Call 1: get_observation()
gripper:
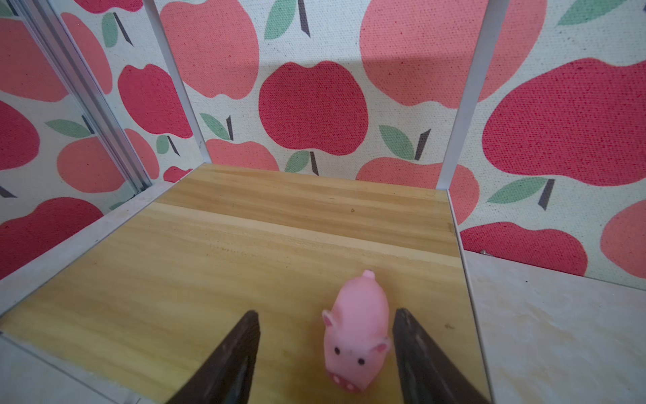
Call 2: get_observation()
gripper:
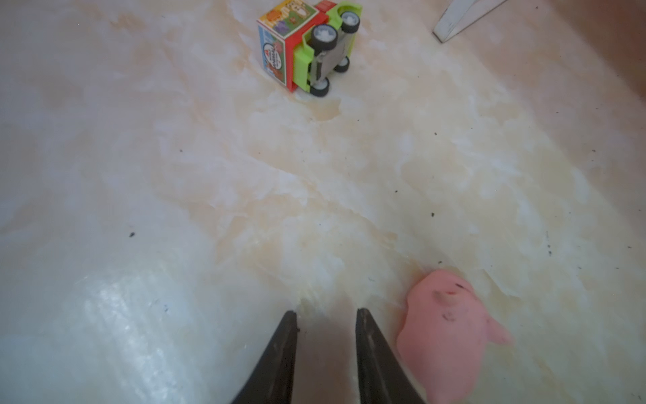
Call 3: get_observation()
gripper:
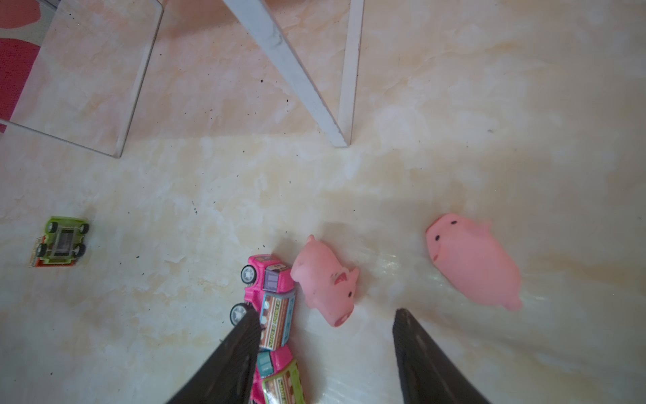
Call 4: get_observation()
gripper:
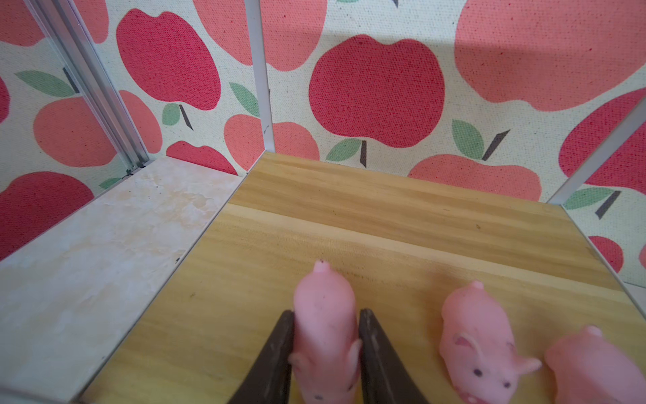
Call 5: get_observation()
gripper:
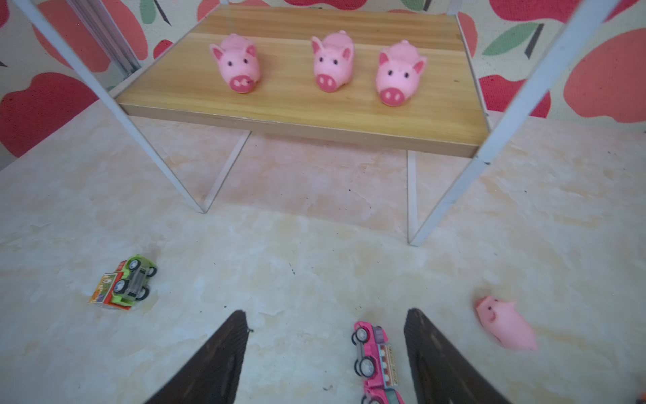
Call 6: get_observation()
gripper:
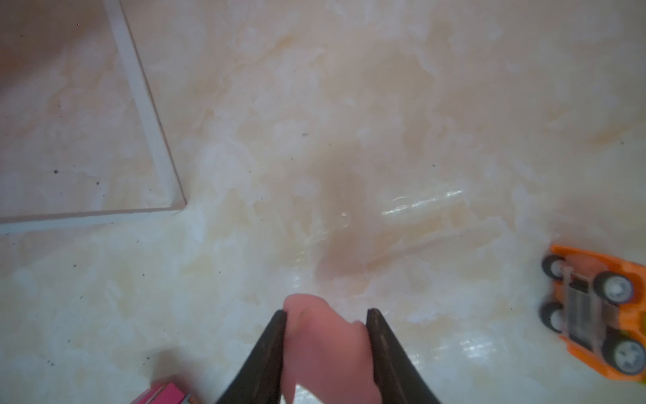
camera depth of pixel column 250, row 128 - 5.8in
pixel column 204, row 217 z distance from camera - 5.9in
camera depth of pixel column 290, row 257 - 5.5in
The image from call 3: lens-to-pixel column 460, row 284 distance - 4.7in
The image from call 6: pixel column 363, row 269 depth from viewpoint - 5.2in
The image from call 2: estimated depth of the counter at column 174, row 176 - 4.2in
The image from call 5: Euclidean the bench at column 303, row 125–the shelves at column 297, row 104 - 1.0in
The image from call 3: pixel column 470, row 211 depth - 5.4in
